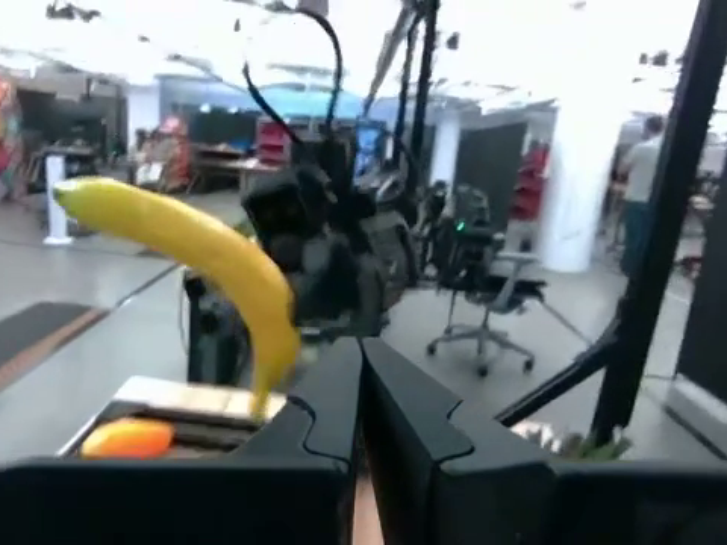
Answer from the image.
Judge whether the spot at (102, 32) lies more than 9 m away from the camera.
No
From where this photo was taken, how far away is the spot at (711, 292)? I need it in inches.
Approx. 115.5 in
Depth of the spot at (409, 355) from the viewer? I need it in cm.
Approx. 314.0 cm
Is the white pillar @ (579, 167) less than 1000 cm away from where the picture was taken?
Yes
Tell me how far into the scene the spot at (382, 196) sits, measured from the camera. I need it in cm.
Approx. 40.6 cm
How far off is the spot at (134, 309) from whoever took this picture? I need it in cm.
Approx. 343.7 cm
